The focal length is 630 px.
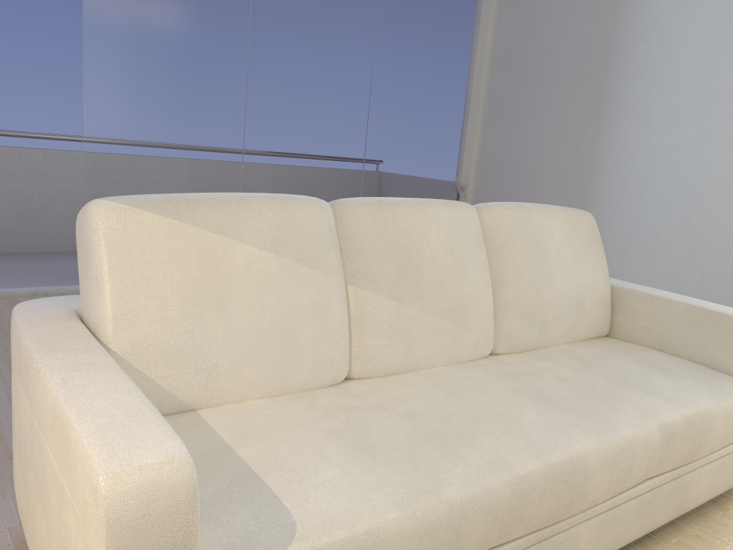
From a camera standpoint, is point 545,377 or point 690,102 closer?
point 545,377

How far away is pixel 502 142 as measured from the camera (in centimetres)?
517

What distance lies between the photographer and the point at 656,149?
4.15m

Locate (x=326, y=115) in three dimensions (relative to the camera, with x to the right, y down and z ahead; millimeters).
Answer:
(-282, -1132, 4512)

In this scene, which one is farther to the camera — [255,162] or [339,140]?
[339,140]

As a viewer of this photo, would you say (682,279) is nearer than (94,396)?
No

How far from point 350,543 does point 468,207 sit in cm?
125

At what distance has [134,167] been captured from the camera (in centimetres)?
380

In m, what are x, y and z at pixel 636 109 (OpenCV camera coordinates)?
(1.81, -1.10, 4.24)

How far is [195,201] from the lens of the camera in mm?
1491

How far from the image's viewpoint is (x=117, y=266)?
1353 mm

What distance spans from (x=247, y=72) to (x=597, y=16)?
2464 mm

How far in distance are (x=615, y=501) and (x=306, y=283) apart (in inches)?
37.3

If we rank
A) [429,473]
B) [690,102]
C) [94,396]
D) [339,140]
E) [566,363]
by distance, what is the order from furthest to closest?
[339,140] → [690,102] → [566,363] → [429,473] → [94,396]

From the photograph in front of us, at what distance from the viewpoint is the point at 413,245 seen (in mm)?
1845

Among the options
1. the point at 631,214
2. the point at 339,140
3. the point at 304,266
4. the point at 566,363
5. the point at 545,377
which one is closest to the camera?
the point at 304,266

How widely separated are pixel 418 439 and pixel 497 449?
6.9 inches

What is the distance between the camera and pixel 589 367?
1.99 meters

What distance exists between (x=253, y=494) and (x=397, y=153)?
409 centimetres

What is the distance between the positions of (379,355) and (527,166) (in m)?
3.63

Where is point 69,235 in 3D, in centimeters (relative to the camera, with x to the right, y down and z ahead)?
(-220, -29, 469)

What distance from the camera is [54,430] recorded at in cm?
101

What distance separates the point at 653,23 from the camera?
4.12 meters
